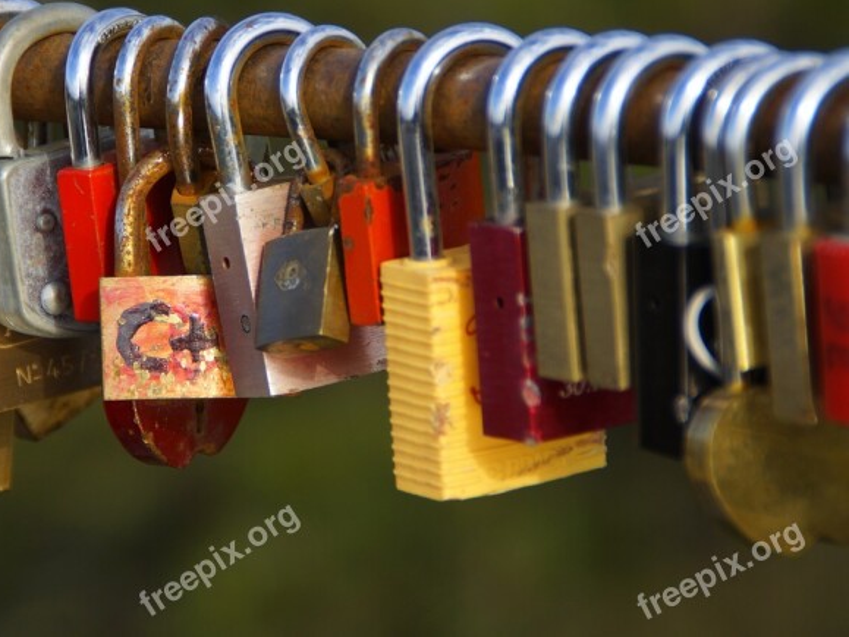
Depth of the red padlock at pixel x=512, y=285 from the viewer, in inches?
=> 20 in
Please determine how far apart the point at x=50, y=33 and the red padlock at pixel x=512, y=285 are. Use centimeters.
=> 12 cm
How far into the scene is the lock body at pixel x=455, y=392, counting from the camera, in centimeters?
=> 53 cm
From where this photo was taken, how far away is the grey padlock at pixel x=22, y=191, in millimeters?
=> 585 mm
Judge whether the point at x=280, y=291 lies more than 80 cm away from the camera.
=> No
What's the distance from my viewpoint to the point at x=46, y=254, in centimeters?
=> 59 cm
